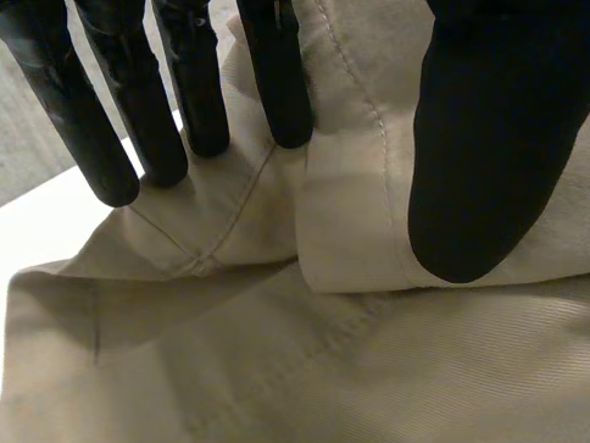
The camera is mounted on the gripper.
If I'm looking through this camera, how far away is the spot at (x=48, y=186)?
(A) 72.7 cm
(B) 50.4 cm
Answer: B
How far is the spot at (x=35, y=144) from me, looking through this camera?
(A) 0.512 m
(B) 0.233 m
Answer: A
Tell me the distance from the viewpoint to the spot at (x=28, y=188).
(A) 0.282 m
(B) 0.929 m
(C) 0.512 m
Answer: C
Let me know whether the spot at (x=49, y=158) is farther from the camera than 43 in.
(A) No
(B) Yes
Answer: A
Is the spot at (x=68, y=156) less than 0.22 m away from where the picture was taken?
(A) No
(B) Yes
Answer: A
